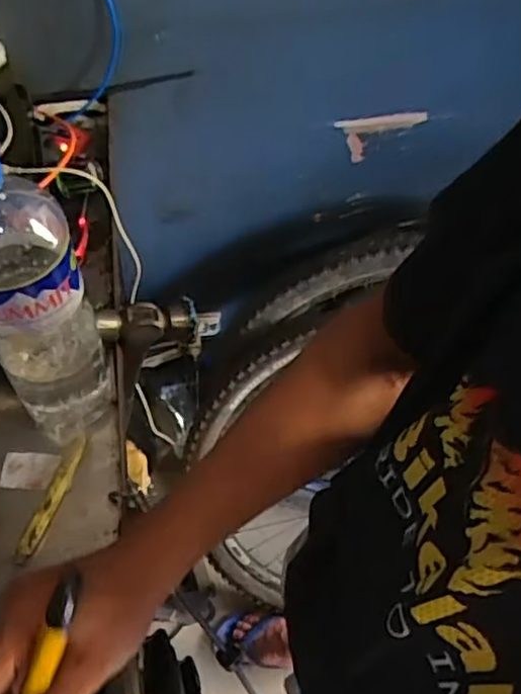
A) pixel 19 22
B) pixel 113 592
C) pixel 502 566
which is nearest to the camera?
pixel 502 566

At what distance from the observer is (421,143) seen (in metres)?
1.020

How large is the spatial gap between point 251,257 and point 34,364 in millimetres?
637

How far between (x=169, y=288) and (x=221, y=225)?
0.187 metres

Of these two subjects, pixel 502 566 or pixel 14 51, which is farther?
pixel 14 51

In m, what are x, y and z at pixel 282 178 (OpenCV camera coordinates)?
(0.032, -0.258, 1.034)

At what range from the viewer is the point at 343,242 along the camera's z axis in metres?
1.174

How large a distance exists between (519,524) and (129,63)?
74.9 centimetres

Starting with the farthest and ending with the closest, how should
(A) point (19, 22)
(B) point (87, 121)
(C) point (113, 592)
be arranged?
1. (B) point (87, 121)
2. (A) point (19, 22)
3. (C) point (113, 592)

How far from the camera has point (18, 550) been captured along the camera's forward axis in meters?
0.556

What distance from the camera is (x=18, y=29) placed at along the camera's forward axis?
755mm

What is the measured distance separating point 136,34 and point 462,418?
2.233 ft

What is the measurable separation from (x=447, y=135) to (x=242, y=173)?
1.016ft

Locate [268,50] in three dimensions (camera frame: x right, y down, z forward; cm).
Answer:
(0.8, -36.6, 83.8)

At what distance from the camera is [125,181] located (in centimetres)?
99.1

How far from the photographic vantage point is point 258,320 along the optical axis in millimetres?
1089

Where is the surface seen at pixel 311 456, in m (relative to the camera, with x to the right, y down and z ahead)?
(0.033, 0.074, 0.433)

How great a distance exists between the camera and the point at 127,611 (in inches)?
14.74

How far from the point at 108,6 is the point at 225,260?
0.489 meters

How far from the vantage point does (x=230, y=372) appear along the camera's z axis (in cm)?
130.4

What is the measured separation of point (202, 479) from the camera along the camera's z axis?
0.426m

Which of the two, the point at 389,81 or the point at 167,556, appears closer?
the point at 167,556

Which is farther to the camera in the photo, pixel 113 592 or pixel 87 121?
pixel 87 121
